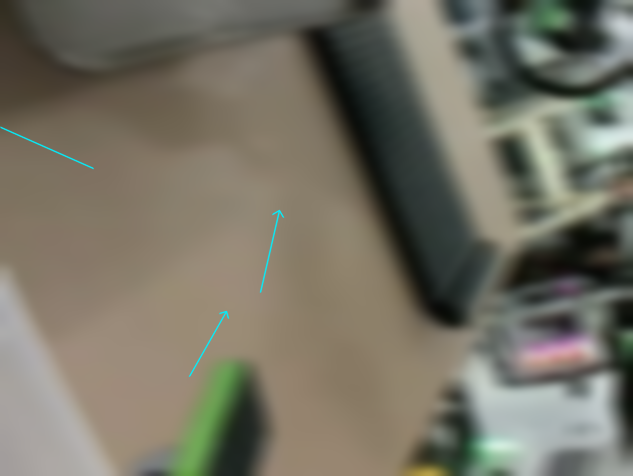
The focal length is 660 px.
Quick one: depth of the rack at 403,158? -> 75.3 cm
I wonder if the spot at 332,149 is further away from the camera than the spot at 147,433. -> yes
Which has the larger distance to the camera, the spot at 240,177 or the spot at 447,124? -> the spot at 447,124
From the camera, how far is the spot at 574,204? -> 218.7 cm
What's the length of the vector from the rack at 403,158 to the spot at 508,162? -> 178.0 cm
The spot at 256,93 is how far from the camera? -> 59.3 cm
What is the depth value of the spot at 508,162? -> 240.8 cm
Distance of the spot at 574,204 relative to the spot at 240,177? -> 190.0 cm
